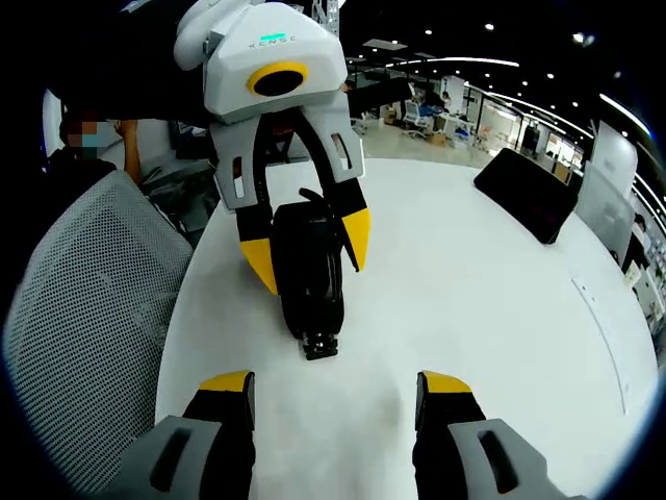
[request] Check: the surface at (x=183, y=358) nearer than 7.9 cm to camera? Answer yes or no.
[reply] no
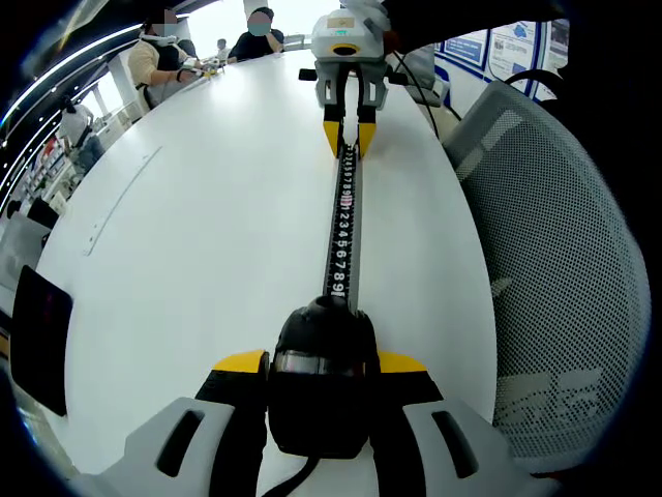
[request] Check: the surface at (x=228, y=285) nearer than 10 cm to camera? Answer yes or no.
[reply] no
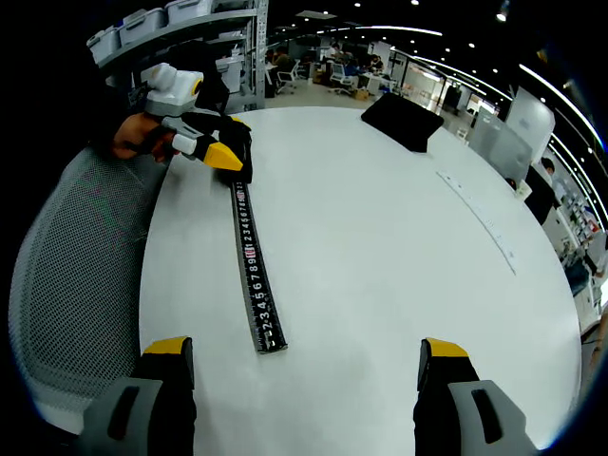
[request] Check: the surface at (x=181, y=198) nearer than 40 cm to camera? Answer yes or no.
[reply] yes
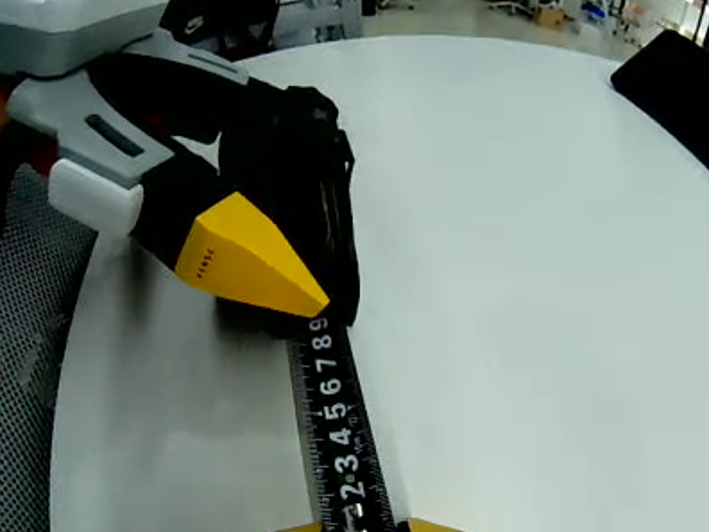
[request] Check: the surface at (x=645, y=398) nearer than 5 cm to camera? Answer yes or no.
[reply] no
